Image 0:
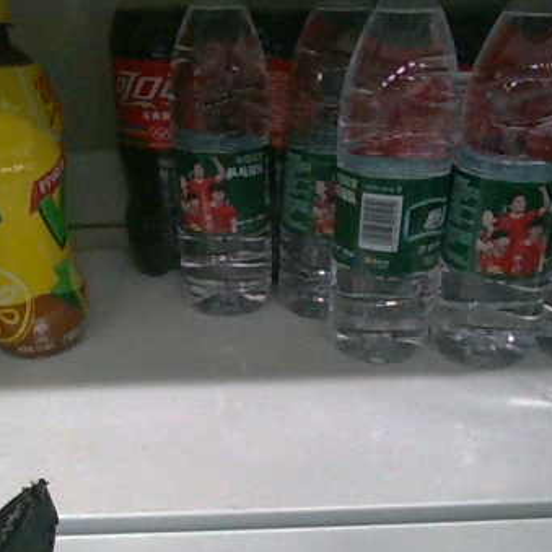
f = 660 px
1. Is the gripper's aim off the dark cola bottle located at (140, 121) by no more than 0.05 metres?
No.
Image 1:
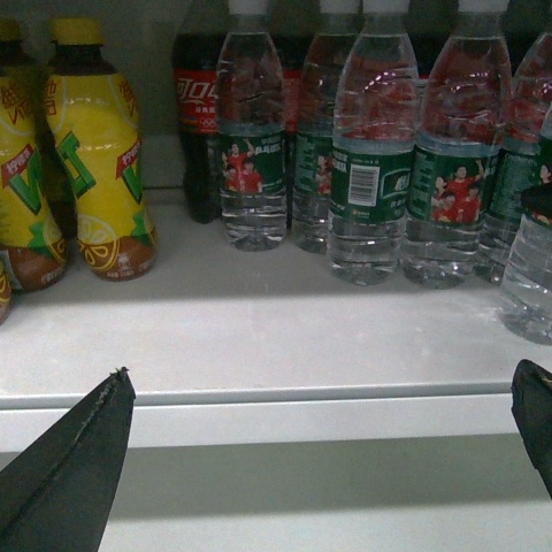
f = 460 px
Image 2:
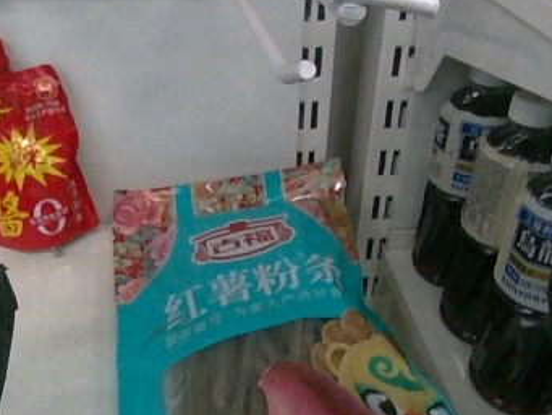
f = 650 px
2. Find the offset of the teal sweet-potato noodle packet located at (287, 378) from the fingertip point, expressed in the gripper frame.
Right: 0.032 metres, down: 0.225 metres and forward: 0.173 metres.
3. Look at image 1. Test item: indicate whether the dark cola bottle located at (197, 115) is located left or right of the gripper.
Left.
